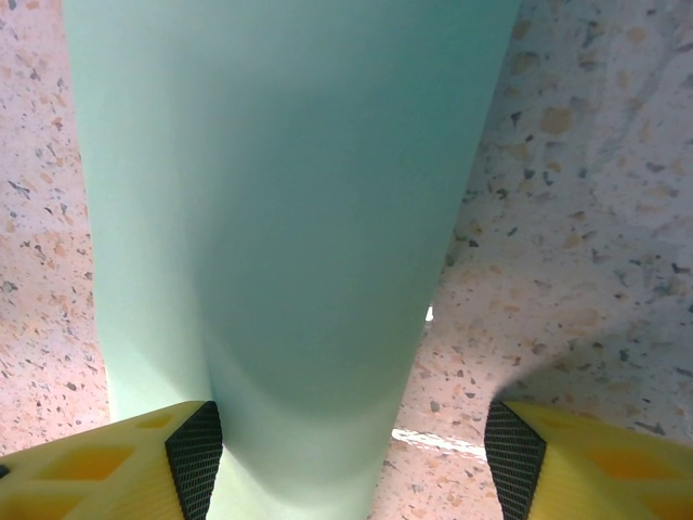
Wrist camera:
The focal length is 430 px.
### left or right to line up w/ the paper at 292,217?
left

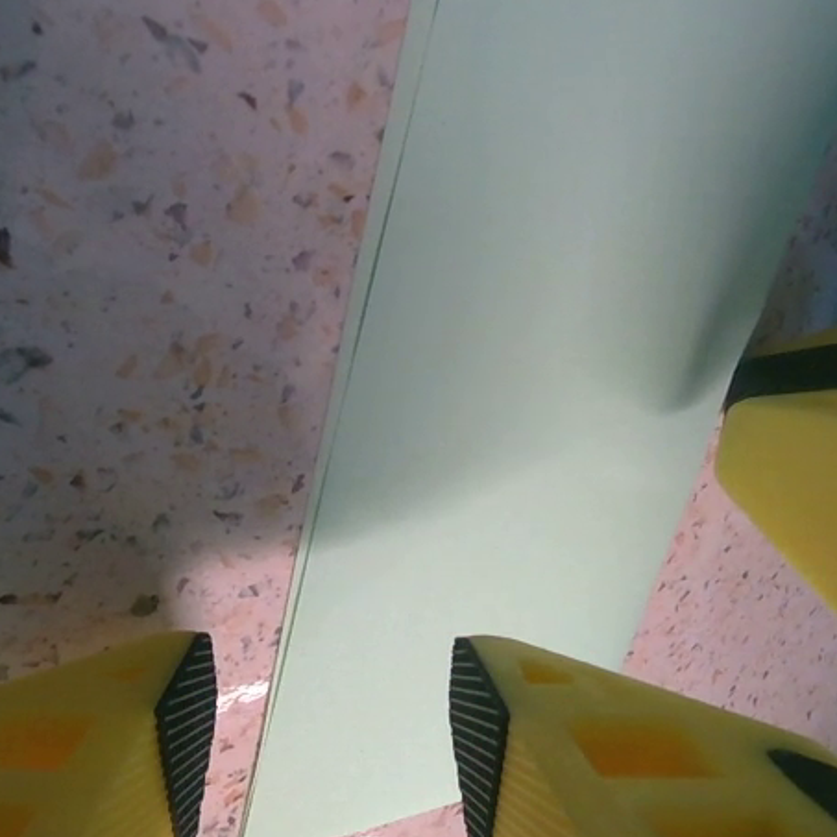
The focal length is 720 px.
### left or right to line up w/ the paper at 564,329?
right

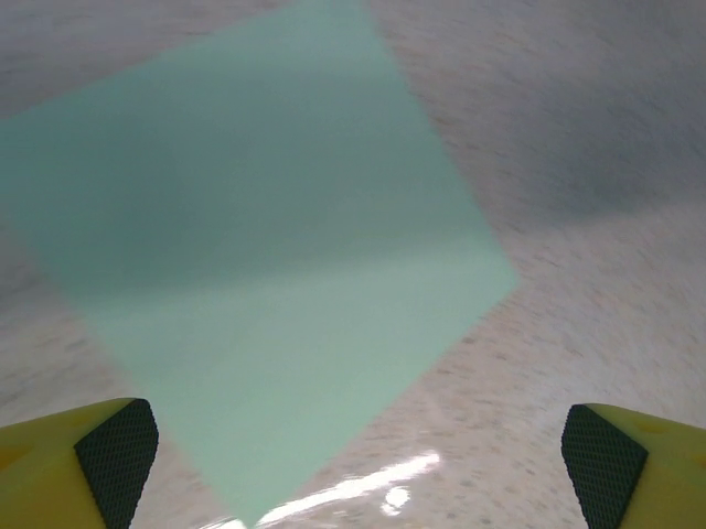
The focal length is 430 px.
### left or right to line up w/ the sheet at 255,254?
left

